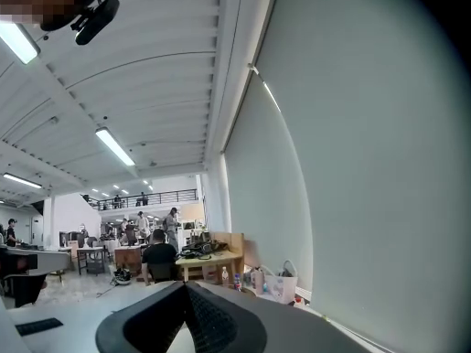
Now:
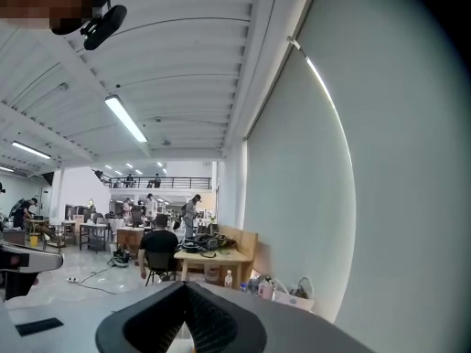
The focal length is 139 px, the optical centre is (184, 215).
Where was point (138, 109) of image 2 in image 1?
[124, 136]
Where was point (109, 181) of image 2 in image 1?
[97, 204]
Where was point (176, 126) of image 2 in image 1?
[160, 148]
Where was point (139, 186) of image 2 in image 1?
[128, 205]
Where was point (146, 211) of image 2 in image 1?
[139, 229]
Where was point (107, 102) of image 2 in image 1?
[97, 134]
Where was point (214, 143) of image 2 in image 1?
[195, 158]
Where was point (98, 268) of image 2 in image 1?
[101, 289]
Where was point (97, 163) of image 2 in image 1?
[87, 188]
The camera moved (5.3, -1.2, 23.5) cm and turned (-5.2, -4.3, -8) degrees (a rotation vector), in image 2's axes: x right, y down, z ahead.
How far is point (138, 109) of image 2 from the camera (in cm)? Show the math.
Same point in image 1: (124, 136)
Lens distortion: too large to triangulate
Depth ≈ 185.2 cm
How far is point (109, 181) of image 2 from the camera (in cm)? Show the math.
Same point in image 1: (97, 204)
Lens distortion: too large to triangulate
Depth ≈ 449.3 cm
